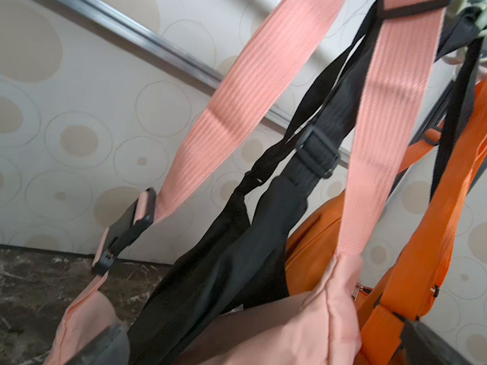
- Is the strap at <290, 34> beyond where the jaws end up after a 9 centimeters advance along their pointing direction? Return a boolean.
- true
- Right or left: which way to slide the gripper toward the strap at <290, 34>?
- right
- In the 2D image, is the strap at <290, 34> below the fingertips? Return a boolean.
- false
